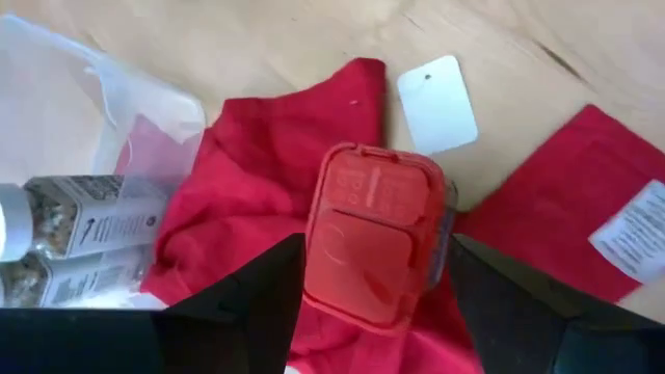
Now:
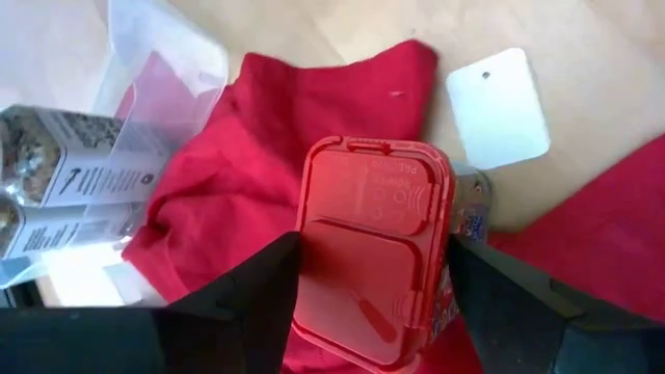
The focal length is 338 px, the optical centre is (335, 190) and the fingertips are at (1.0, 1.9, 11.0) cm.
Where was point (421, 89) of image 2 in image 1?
[375, 96]
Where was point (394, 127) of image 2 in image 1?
[357, 130]
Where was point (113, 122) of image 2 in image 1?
[114, 177]
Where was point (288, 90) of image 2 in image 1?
[263, 120]
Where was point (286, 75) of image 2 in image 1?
[259, 108]
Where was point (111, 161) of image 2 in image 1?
[118, 209]
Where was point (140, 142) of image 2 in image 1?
[141, 190]
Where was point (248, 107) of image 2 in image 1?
[231, 142]
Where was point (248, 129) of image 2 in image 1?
[233, 160]
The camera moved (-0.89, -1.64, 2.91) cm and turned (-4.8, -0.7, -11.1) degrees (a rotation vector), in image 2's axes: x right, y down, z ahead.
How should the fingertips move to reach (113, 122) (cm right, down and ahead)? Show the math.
In image 1: (114, 177)
Lens distortion: small
With the camera's turn undone = (114, 177) rotated by (4.8, 0.7, 11.1) degrees = (127, 107)
Shift in y = 107 − 122 = -15 px
Pixels from centre = 107 − 190 = -83 px
Depth = (focal length × move down − pixels from centre × move ahead) / shift = (338 × (-1.64) − (-83) × 2.91) / (-15) = (-554.32 − (-241.53)) / (-15) = -312.79 / (-15) = 20.9 cm
Right of the camera ≈ -13.9 cm
Down from the camera ≈ -4.3 cm
From the fingertips = (right, down, depth) − fingertips = (-13.9, -4.3, 20.9) − (1.0, 1.9, 11.0) = (-14.9, -6.2, 9.9) cm
Between the fingers? no
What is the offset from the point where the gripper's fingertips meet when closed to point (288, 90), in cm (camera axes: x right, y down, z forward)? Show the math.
In image 1: (263, 120)
Lens distortion: small
With the camera's turn undone = (263, 120) rotated by (4.8, 0.7, 11.1) degrees = (284, 78)
Shift in y = 78 − 90 = -12 px
Pixels from centre = 78 − 190 = -112 px
Depth = (focal length × move down − pixels from centre × move ahead) / shift = (338 × (-1.64) − (-112) × 2.91) / (-12) = (-554.32 − (-325.92)) / (-12) = -228.4 / (-12) = 19.0 cm
Right of the camera = (x − centre x) × depth / focal length = (288 − 335) × 19.0 / 338 = -2.6 cm
Down from the camera = (y − centre y) × depth / focal length = (90 − 190) × 19.0 / 338 = -5.6 cm
From the fingertips = (right, down, depth) − fingertips = (-2.6, -5.6, 19.0) − (1.0, 1.9, 11.0) = (-3.6, -7.5, 8.0) cm
Between the fingers? no
